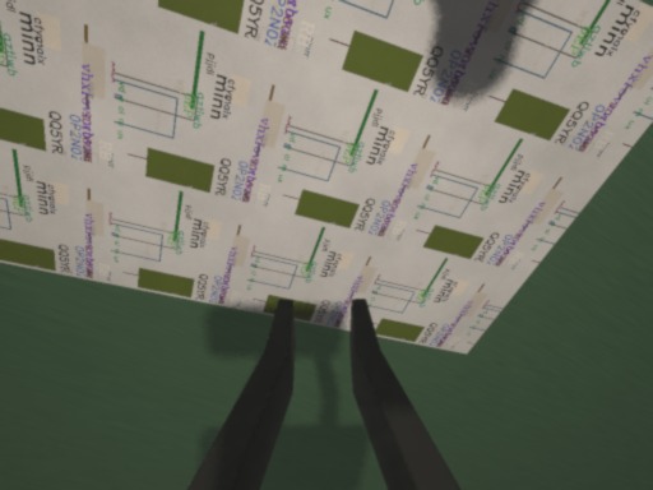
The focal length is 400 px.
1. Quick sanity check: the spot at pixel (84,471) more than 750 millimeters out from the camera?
no
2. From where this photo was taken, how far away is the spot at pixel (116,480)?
371 millimeters
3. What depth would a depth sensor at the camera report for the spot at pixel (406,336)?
269 millimeters
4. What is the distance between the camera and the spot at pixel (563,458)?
380 millimeters
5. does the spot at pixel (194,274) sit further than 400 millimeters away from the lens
no
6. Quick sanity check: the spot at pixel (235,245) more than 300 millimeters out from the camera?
no
